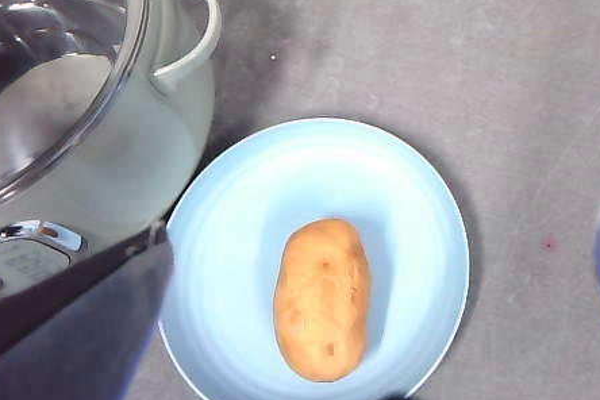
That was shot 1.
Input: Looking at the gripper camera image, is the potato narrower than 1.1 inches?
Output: no
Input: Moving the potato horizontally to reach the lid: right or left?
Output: left
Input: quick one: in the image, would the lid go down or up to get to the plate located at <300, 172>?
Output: down
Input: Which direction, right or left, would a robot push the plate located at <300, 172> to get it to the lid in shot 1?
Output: left
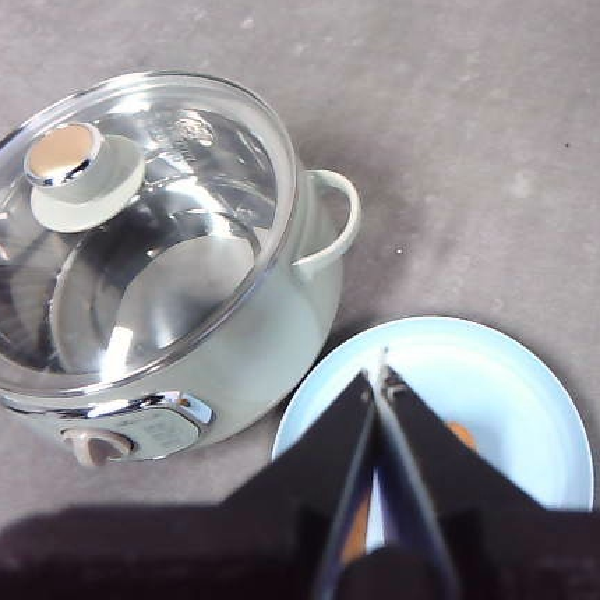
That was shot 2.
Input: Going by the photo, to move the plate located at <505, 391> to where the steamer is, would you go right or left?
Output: left
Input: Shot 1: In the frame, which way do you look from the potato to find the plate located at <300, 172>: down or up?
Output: up
